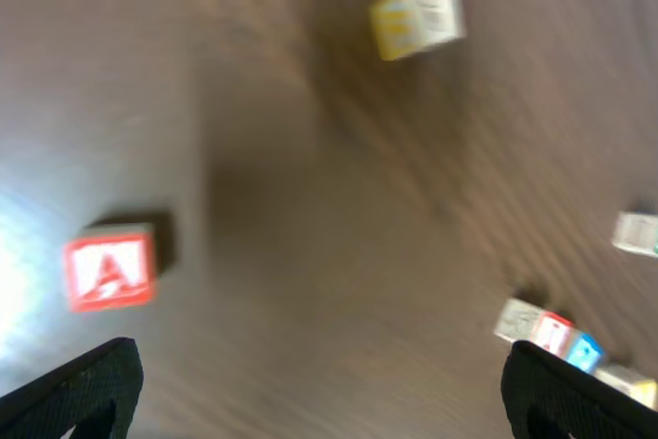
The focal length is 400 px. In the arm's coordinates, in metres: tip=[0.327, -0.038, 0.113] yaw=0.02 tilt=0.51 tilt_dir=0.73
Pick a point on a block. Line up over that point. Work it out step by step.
Block: pixel (650, 235)
Going straight down, the gripper lands at: (223, 254)
Error right in the picture: about 0.323 m
Error up in the picture: about -0.004 m
Picture right, in the arm's axes = (cos(yaw), sin(yaw)) = (cos(0.02), sin(0.02)) = (1.000, 0.020)
Picture up, in the arm's axes = (-sin(yaw), cos(yaw)) = (-0.020, 1.000)
Move = error right * picture right + error up * picture up = 0.323 * (1.000, 0.020) + (-0.004) * (-0.020, 1.000) = (0.323, 0.002) m
Target = tip + move = (0.327, -0.038) + (0.323, 0.002) = (0.650, -0.036) m
Distance to move = sqrt(0.323^2 + 0.002^2) = 0.323 m
Lined up before moving (within 0.02 m)? 0.323 >= 0.02, so no
